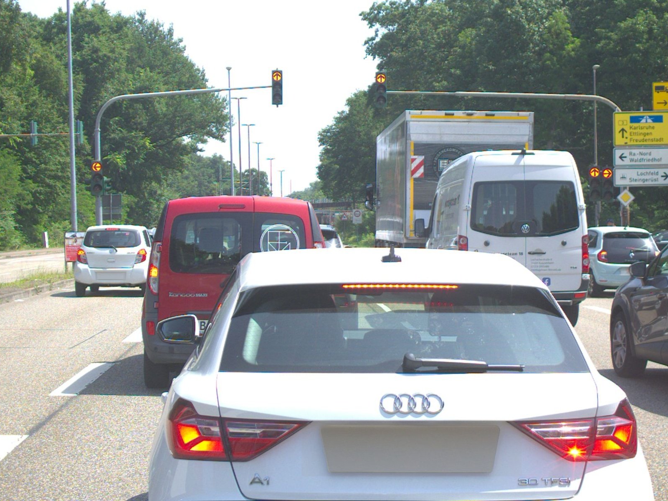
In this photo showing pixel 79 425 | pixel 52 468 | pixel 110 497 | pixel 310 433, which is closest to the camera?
pixel 310 433

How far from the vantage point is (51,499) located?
26.0 feet

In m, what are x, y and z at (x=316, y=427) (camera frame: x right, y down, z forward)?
(-0.05, 0.55, 4.46)

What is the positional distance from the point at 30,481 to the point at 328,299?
13.8ft

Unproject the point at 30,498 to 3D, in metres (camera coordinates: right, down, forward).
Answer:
(-1.69, 1.37, 7.93)

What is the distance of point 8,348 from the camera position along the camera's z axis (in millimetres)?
17409

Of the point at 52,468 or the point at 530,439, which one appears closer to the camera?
the point at 530,439

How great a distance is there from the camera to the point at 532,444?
14.8 feet

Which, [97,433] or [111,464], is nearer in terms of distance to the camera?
[111,464]

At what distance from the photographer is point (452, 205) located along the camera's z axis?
24.0 m

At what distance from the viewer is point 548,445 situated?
456cm

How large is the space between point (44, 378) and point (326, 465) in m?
10.0

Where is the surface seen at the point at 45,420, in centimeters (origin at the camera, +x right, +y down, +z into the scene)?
(-224, 131, 1107)

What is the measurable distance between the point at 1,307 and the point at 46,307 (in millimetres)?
800

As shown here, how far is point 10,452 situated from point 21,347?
331 inches

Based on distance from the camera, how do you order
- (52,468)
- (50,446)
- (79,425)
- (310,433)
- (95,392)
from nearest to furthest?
(310,433) < (52,468) < (50,446) < (79,425) < (95,392)

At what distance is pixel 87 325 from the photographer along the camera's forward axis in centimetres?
2150

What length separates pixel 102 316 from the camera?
23.4 metres

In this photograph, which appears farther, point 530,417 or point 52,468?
point 52,468

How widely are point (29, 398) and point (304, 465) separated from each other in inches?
330

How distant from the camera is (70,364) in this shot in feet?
50.5

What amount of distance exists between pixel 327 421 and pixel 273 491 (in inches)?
10.9

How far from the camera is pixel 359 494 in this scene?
14.5ft
